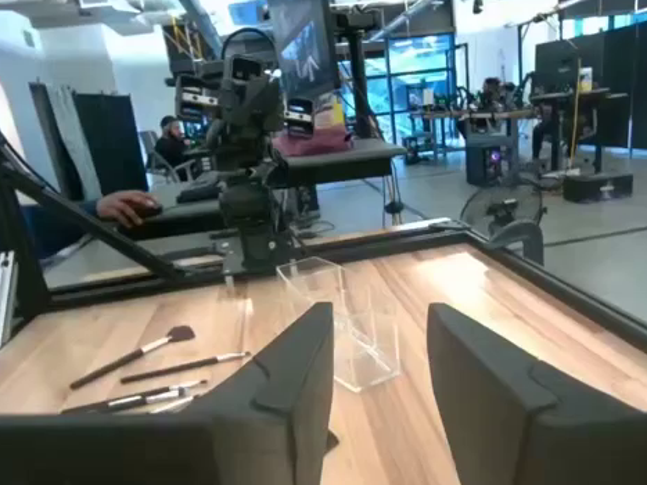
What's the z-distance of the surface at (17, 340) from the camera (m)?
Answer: 0.64 meters.
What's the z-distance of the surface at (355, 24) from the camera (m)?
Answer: 1.31 meters.
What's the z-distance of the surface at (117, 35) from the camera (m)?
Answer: 4.64 meters.
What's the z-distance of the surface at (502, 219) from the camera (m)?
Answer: 2.84 meters.
